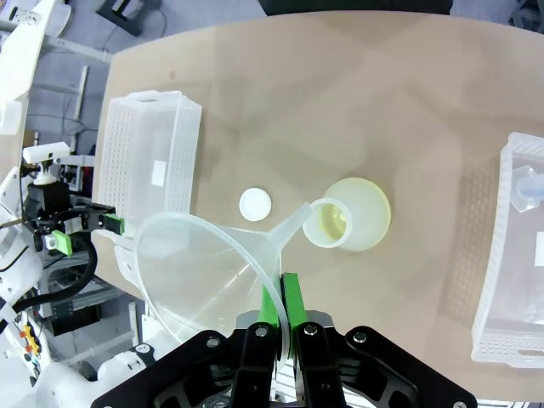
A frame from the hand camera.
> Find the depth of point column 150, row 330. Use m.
About 0.804 metres.
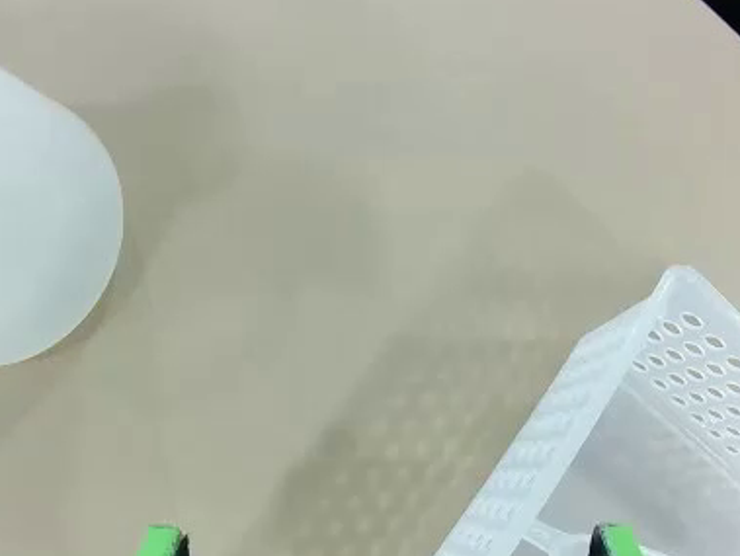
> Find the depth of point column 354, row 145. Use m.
About 0.284 metres.
